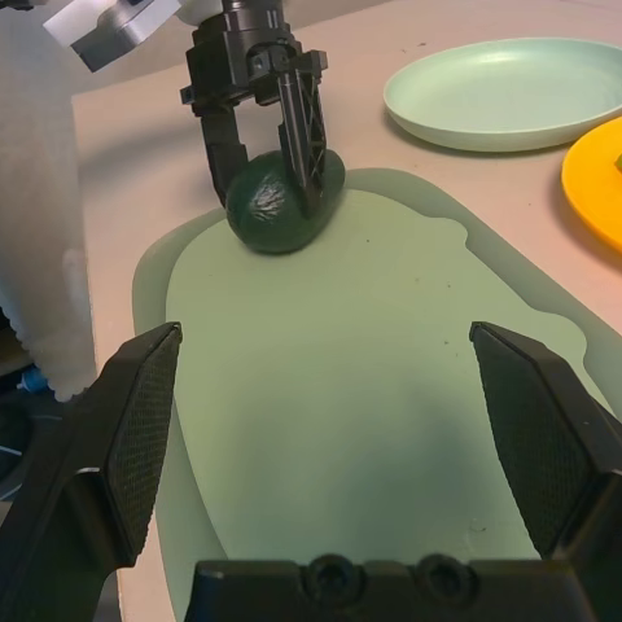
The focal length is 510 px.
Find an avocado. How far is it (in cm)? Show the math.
Pixel: (268, 219)
Edge pixels: (285, 166), (287, 251)
Span in the image = √((287 − 285)² + (251 − 166)²) = 85 px
True span ≈ 5.2 cm
Distance = focal length × true span / span in the image = 510 × 5.2 / 85 = 31.2 cm
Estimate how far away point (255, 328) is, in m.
0.284
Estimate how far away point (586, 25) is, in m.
0.521
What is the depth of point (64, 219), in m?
1.043
